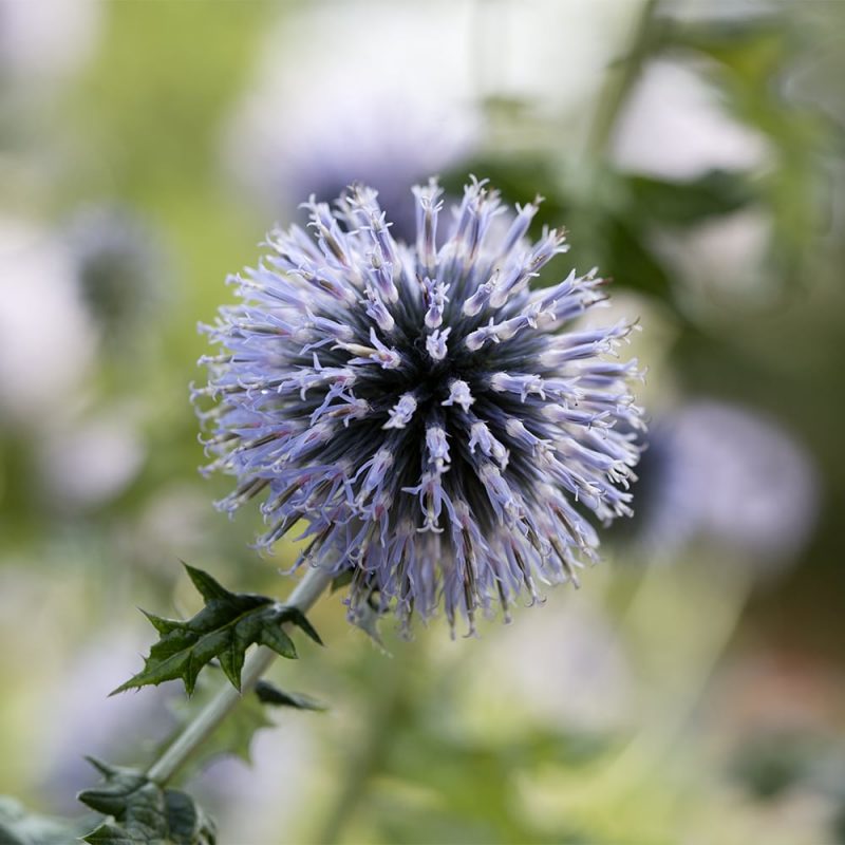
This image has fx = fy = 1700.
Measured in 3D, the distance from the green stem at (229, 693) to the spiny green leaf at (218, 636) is 0.4 inches.
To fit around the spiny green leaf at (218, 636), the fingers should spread 0.5 inches.
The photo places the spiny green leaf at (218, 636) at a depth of 6.3 inches.
